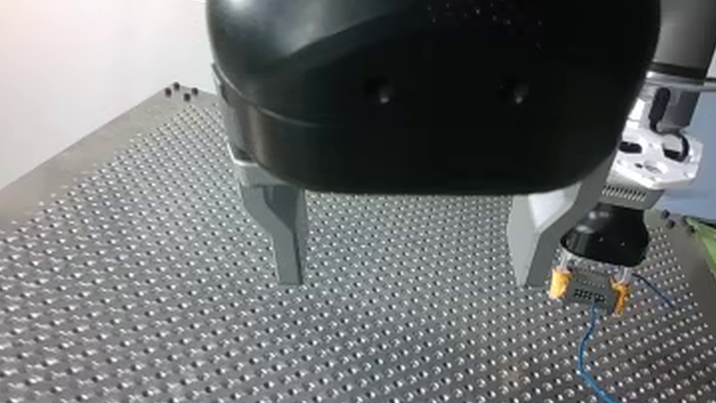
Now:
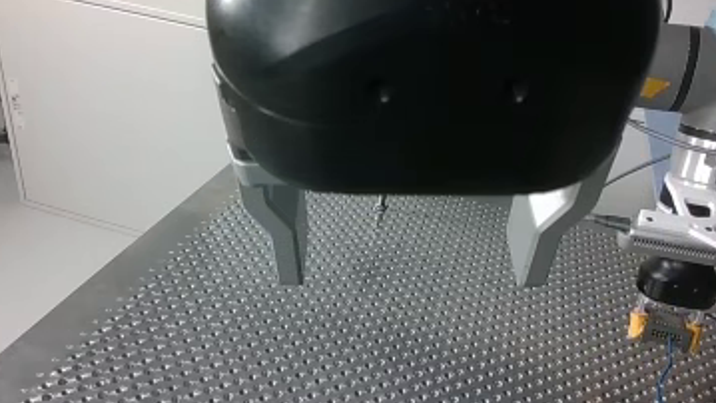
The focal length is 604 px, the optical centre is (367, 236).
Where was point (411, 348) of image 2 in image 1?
[320, 312]
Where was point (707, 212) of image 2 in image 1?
[637, 149]
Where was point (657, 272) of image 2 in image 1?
[582, 224]
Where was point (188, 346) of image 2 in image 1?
[48, 310]
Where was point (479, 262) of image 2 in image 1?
[403, 223]
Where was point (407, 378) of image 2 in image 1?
[313, 344]
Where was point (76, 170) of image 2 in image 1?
out of view
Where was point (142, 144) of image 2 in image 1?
[50, 111]
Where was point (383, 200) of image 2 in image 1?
hidden
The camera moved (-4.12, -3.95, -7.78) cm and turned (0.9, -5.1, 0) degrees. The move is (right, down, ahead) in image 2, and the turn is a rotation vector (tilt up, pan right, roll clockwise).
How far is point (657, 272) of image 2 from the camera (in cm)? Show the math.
Match in image 1: (582, 224)
Lens distortion: small
With the camera's turn undone = (582, 224) rotated by (-0.9, 5.1, 0) degrees = (645, 233)
Shift in y = 233 − 272 = -39 px
Pixels from centre = 233 − 236 = -3 px
Depth = (focal length × move down − pixels from centre × move ahead) / shift = (604 × (-3.95) − (-3) × (-7.78)) / (-39) = (-2385.8 − 23.34) / (-39) = -2409.14 / (-39) = 61.8 cm
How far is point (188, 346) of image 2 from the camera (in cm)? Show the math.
Match in image 1: (48, 310)
Lens distortion: small
With the camera's turn undone = (48, 310) rotated by (-0.9, 5.1, 0) degrees = (113, 316)
Shift in x = 113 − 188 = -75 px
Pixels from centre = 113 − 367 = -254 px
Depth = (focal length × move right − pixels from centre × move ahead) / shift = (604 × (-4.12) − (-254) × (-7.78)) / (-75) = (-2488.48 − 1976.12) / (-75) = -4464.6 / (-75) = 59.5 cm
